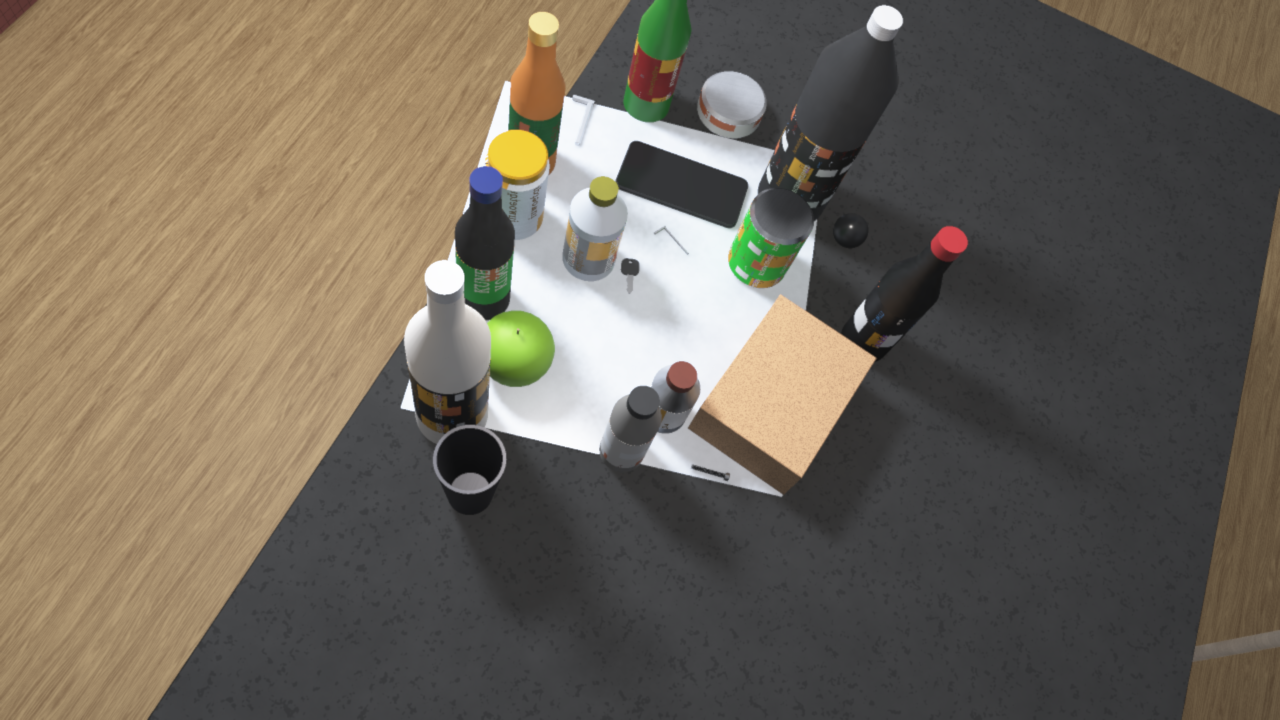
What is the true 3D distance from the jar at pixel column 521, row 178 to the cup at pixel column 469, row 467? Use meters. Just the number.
0.31
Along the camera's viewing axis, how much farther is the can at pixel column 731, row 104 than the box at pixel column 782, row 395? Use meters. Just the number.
0.19
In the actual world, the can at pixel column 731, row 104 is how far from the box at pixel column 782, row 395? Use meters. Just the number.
0.41
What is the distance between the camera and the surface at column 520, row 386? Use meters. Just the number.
1.01
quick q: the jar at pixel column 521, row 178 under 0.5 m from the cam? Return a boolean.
False
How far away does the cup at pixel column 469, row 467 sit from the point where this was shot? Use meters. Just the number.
0.98
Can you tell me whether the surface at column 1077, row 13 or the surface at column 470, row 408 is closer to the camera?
surface at column 470, row 408
